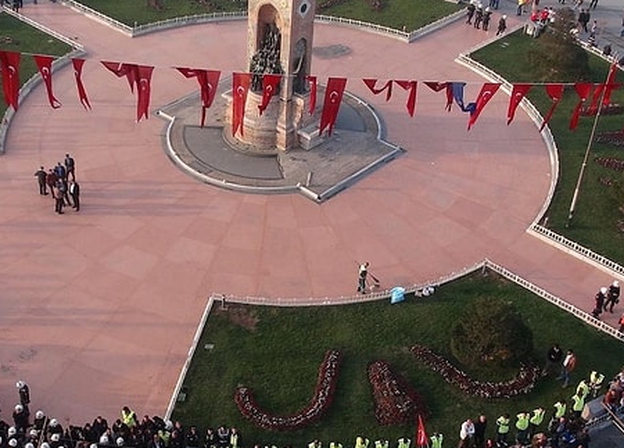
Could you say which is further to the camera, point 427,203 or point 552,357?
point 427,203

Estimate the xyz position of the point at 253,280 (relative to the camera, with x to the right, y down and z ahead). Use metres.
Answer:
(-2.05, 1.97, 30.79)

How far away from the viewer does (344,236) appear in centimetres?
3323

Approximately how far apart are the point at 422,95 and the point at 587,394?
794 inches

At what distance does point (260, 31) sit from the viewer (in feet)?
117

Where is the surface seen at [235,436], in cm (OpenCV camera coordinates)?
(-203, 558, 2347)

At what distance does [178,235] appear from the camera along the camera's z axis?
1284 inches

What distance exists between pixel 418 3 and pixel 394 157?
16.8 m

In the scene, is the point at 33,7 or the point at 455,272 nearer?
the point at 455,272

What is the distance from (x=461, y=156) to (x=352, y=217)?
22.6 ft

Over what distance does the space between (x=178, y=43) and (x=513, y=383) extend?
27.0m

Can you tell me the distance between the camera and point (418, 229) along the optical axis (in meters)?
33.9

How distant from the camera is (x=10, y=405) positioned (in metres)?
25.6

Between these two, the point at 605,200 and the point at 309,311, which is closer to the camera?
the point at 309,311

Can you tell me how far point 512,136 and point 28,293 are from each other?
72.5ft

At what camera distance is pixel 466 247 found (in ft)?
109

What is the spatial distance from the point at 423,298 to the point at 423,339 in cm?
203

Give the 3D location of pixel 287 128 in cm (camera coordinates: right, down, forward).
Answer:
(-101, -399, 3675)

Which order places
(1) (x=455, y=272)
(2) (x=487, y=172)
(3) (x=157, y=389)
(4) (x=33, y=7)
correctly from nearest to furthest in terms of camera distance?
(3) (x=157, y=389), (1) (x=455, y=272), (2) (x=487, y=172), (4) (x=33, y=7)

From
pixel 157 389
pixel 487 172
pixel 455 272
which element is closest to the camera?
pixel 157 389

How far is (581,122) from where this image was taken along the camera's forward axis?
133ft

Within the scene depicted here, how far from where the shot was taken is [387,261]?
3218cm

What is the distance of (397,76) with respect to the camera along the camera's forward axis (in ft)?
144
